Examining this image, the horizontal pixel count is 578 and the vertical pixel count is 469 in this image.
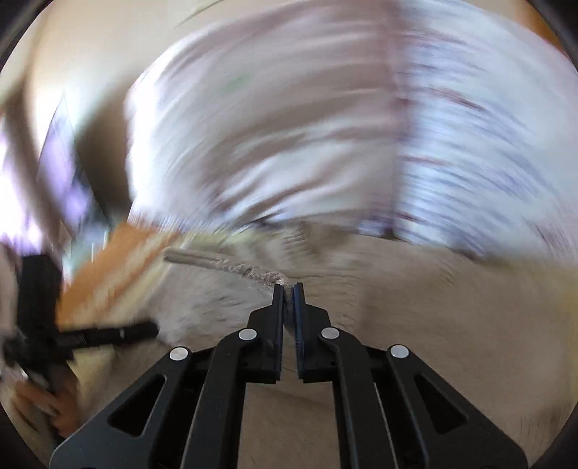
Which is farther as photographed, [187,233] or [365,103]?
[187,233]

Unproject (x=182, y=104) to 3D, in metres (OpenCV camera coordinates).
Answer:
(-0.141, -0.174, 0.233)

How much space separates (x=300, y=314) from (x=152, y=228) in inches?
18.47

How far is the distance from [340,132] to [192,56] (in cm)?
22.9

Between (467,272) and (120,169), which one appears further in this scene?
(120,169)

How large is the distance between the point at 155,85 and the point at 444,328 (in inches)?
19.12

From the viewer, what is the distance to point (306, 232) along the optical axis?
26.2cm

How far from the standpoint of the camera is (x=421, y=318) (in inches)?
6.50

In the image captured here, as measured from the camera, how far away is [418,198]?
0.22m

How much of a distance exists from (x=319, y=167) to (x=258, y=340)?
20.7 cm

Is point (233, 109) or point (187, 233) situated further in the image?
point (187, 233)

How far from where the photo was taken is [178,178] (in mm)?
287

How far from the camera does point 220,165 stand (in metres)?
0.27

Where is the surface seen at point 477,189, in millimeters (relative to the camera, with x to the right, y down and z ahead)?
(191, -46, 162)

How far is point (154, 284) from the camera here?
0.918 feet

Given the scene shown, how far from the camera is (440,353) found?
0.436 ft

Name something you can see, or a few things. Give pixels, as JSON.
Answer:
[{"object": "sweater", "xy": [253, 274]}]

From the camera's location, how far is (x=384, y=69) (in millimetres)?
181
